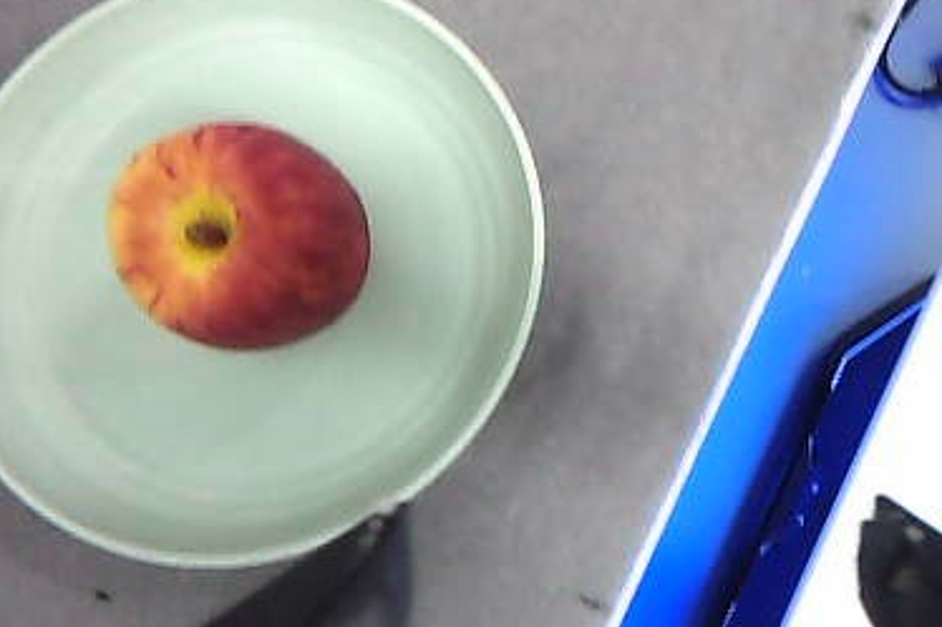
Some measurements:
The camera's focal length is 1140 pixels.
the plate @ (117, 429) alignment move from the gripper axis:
left: 17.1 centimeters and down: 9.9 centimeters
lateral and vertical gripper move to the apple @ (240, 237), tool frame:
left: 11.4 centimeters and down: 2.5 centimeters
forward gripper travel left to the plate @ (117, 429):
22.5 centimeters
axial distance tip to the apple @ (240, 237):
20.0 centimeters
